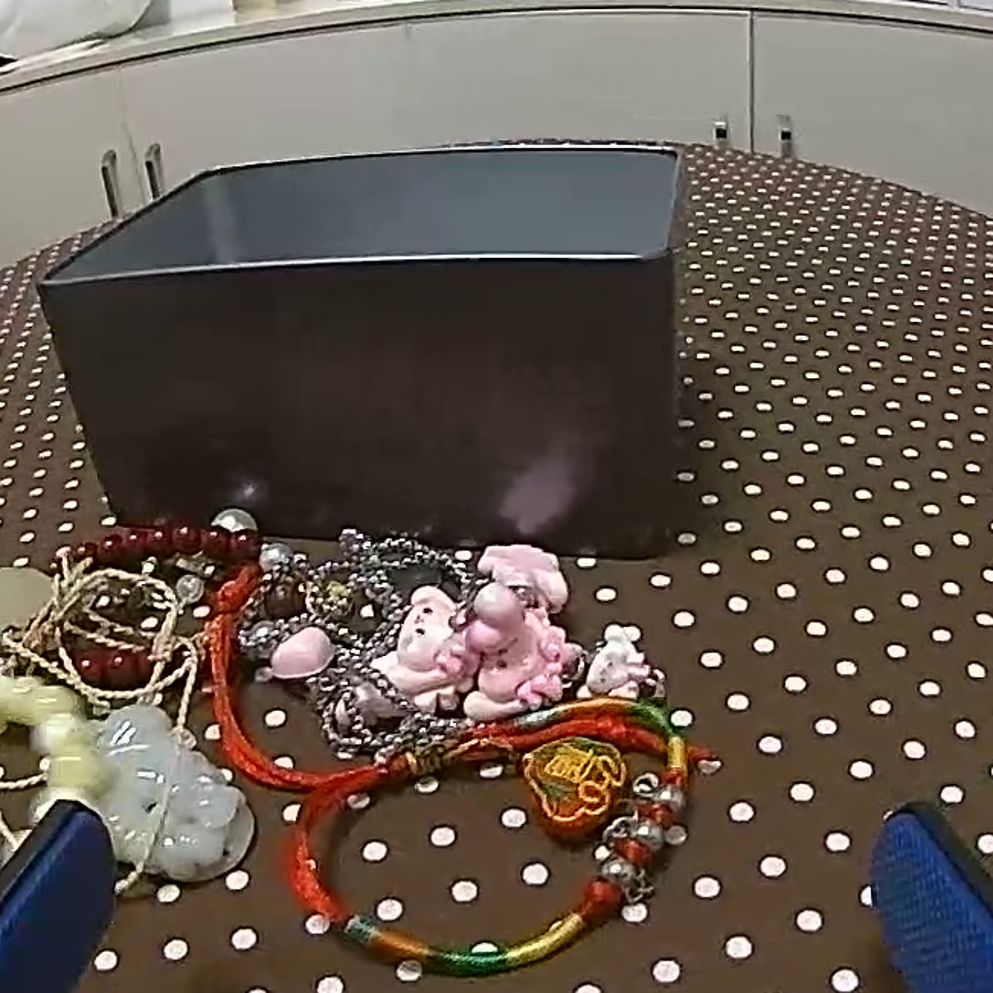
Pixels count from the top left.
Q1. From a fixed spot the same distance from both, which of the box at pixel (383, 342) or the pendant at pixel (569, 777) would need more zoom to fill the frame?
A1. the pendant

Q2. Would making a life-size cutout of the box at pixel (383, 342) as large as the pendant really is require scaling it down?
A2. yes

